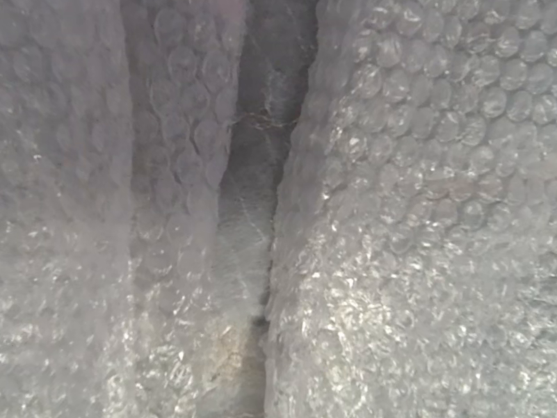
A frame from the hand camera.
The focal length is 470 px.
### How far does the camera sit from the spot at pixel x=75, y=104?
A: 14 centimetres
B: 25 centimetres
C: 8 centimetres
A

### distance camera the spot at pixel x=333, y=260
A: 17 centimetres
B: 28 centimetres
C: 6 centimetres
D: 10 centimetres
A

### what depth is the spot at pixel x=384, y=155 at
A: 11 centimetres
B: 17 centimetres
B

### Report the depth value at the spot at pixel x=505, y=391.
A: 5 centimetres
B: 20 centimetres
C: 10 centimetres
B

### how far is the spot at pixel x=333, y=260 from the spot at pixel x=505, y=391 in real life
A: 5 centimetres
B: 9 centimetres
B

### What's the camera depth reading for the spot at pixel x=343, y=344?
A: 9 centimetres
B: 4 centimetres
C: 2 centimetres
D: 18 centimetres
D

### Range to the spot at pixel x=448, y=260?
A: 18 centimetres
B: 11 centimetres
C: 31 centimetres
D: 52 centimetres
A

